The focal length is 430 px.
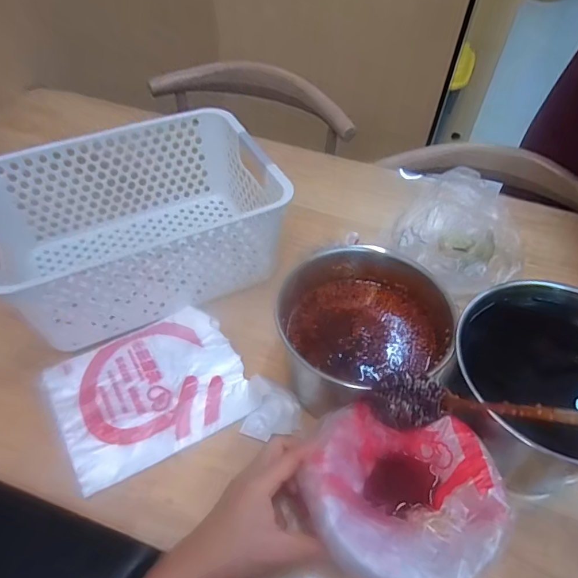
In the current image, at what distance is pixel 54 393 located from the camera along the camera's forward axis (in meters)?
0.42

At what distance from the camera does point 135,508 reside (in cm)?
35.4

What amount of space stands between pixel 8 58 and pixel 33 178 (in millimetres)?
407

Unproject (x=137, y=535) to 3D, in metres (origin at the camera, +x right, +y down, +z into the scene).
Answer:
(-0.131, 0.211, 0.344)

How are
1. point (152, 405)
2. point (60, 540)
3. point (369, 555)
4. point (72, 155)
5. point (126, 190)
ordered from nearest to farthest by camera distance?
point (369, 555)
point (152, 405)
point (72, 155)
point (126, 190)
point (60, 540)

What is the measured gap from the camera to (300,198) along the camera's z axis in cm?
63.6

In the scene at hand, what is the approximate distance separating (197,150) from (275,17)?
89.1 cm

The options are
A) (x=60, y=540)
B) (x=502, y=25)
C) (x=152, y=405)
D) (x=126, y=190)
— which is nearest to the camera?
(x=152, y=405)

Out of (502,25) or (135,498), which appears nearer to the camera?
(135,498)

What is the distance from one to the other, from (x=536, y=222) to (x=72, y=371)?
0.61m

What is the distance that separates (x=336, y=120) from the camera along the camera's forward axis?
865mm

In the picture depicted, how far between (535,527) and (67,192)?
60.6cm

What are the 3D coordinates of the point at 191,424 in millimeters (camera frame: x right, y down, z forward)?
(-94, 132, 403)

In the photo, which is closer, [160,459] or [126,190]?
[160,459]

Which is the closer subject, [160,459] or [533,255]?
[160,459]

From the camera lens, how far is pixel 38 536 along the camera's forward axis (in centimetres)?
77.7

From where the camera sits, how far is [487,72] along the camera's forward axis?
1.77 metres

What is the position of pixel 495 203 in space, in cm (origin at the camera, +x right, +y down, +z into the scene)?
(26.8, -10.7, 57.6)

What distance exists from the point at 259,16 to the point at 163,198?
3.021 ft

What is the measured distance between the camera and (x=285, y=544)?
294mm

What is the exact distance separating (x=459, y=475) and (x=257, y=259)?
0.965 feet

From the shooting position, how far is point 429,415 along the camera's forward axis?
0.29 meters

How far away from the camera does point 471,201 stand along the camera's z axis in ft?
1.92
